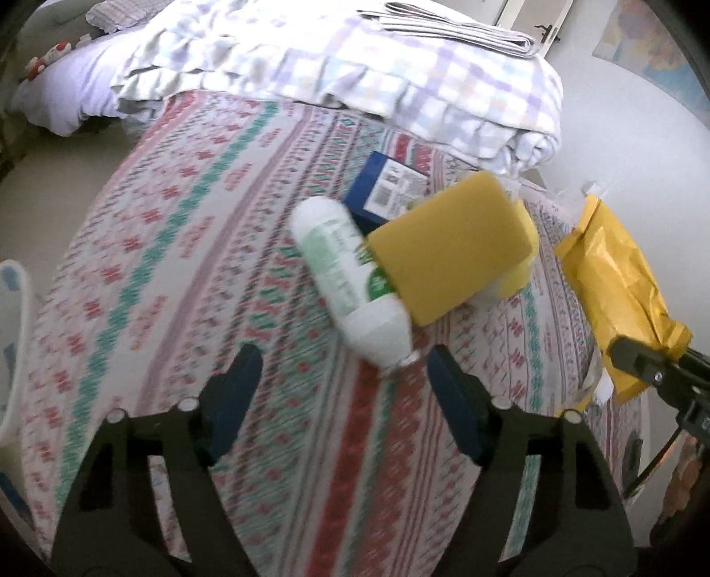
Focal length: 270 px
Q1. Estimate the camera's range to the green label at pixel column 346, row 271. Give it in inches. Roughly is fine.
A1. approximately 6 inches

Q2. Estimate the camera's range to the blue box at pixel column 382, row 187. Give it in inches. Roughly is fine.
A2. approximately 8 inches

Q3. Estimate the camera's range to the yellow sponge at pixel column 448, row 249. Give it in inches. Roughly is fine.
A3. approximately 5 inches

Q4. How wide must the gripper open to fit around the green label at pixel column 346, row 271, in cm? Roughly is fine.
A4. approximately 3 centimetres

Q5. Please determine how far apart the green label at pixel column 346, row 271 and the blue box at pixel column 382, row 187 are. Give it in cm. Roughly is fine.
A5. approximately 10 centimetres

